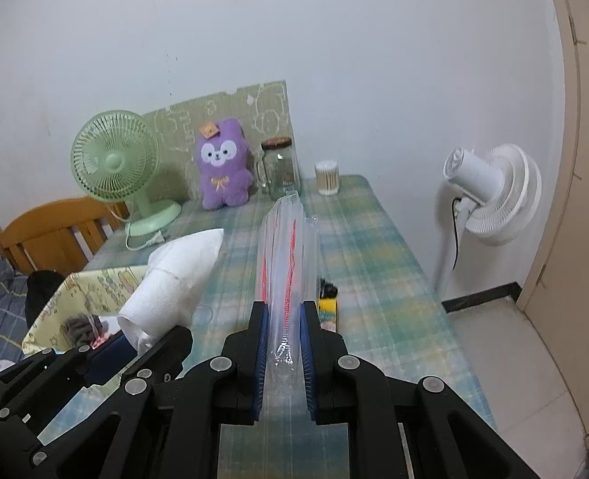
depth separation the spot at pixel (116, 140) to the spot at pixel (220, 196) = 18.0 cm
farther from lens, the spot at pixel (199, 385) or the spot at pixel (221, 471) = the spot at pixel (221, 471)
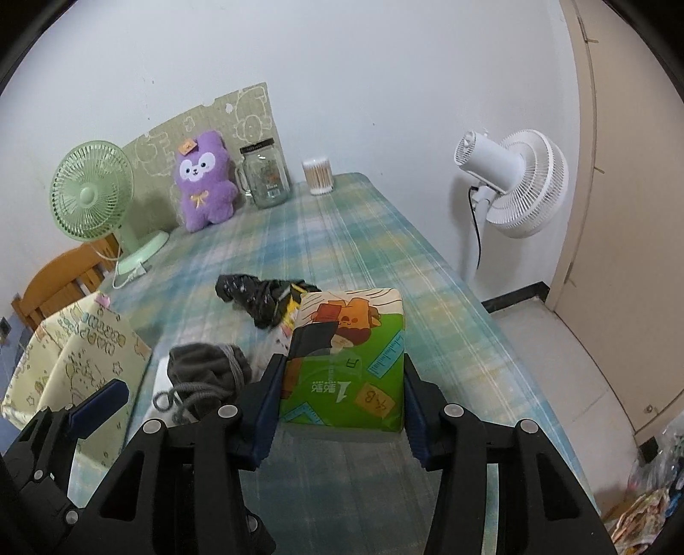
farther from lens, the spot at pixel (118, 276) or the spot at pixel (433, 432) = the spot at pixel (118, 276)
